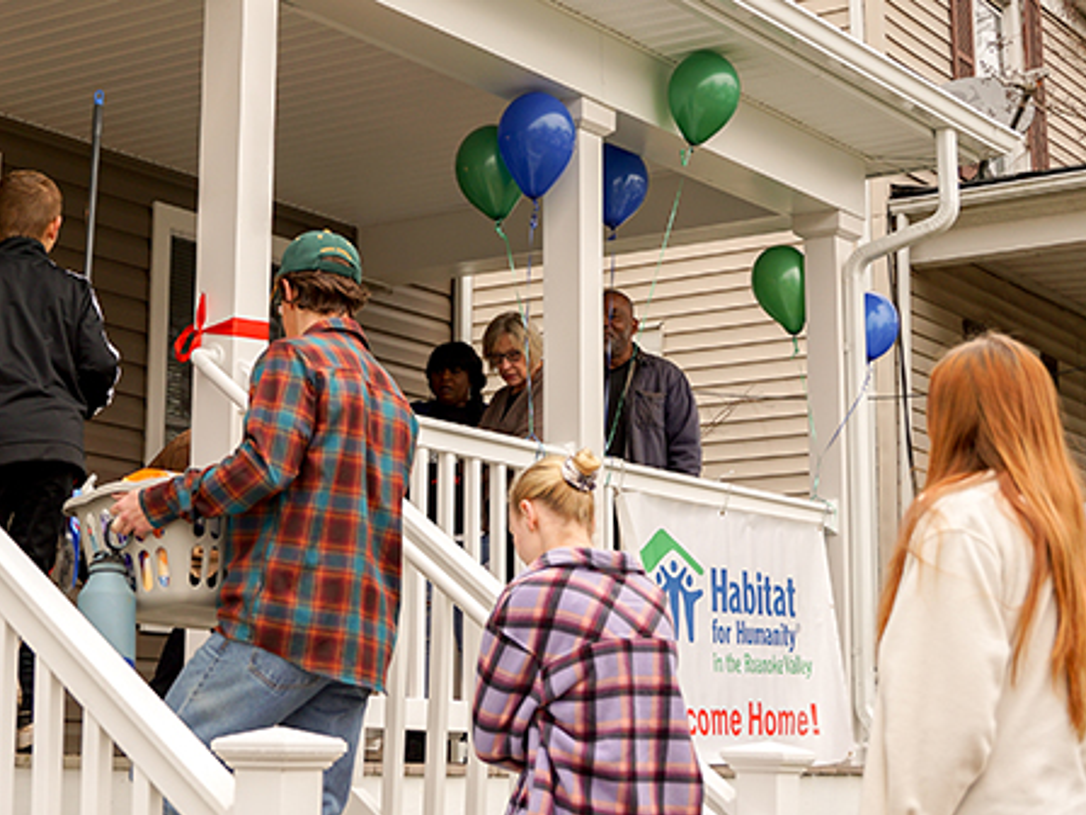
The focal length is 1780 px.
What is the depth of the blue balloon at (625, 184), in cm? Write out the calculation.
Endpoints: (614, 144), (614, 238)
Real size: about 39.1 cm
Apparent size = 238 - 144 = 94 px
Depth = focal length * real size / apparent size = 1780 * 39.1 / 94 = 740.4 cm
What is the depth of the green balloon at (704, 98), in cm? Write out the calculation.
Endpoints: (702, 49), (702, 144)
Real size: about 38.2 cm
Apparent size = 144 - 49 = 95 px
Depth = focal length * real size / apparent size = 1780 * 38.2 / 95 = 715.7 cm
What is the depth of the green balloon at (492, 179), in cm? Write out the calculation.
Endpoints: (469, 132), (502, 221)
Real size: about 38.9 cm
Apparent size = sqrt((502 - 469)^2 + (221 - 132)^2) = 95 px
Depth = focal length * real size / apparent size = 1780 * 38.9 / 95 = 728.9 cm
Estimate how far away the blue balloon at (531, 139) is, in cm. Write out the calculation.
Endpoints: (536, 91), (536, 200)
Real size: about 40.5 cm
Apparent size = 200 - 91 = 109 px
Depth = focal length * real size / apparent size = 1780 * 40.5 / 109 = 661.4 cm
